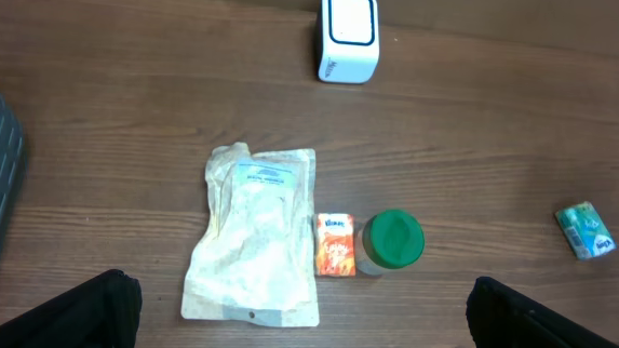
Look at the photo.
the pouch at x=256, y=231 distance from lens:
42.1 cm.
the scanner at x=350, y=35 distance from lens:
52.2 cm.
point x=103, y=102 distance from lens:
47.2 cm.
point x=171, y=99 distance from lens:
49.6 cm.
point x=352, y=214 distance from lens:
49.0 cm.
